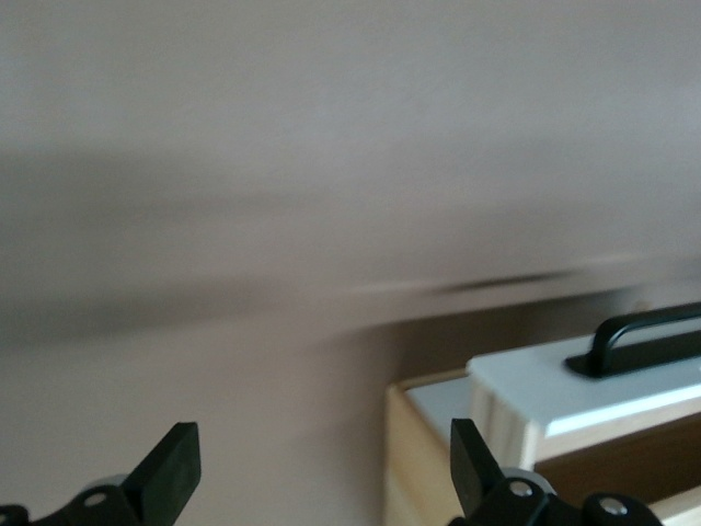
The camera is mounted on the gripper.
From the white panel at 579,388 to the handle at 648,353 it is 2.6 inches.
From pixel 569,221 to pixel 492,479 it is 15.7 inches.
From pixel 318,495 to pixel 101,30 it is 17.6 inches.
